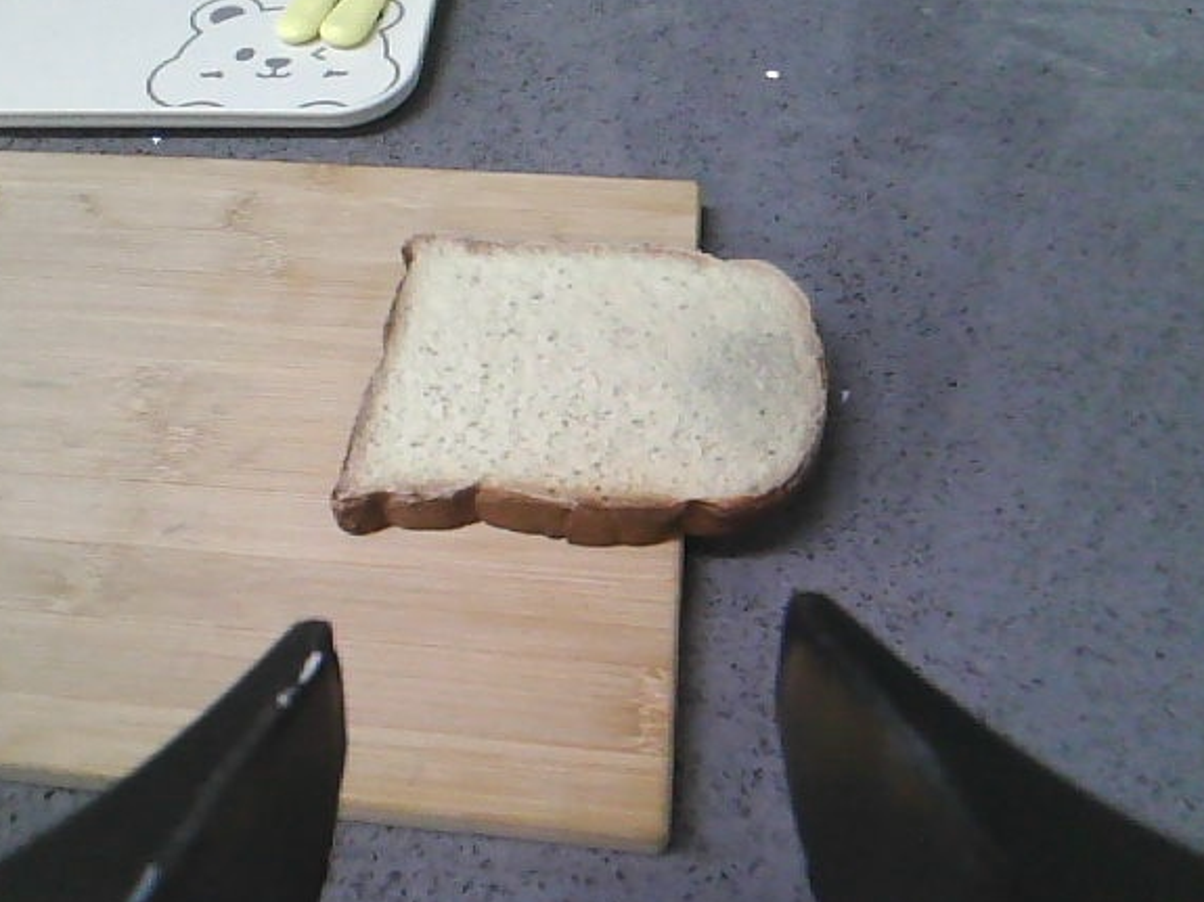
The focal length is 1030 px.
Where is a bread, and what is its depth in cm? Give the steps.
Position in the image: (587, 392)
Edges: (370, 384), (828, 406)
Span in pixels = √((828 - 370)² + (406 - 384)²) = 459 px
Actual span ≈ 13.7 cm
Depth = focal length × actual span / span in pixels = 1030 × 13.7 / 459 = 30.7 cm
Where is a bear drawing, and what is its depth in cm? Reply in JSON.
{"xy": [273, 51], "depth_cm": 48.3}
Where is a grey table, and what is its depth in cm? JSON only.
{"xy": [974, 239], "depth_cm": 38.7}
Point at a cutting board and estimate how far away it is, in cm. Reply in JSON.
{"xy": [202, 469], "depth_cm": 32.0}
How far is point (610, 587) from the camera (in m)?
0.288
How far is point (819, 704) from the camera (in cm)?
9.8
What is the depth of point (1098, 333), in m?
0.355
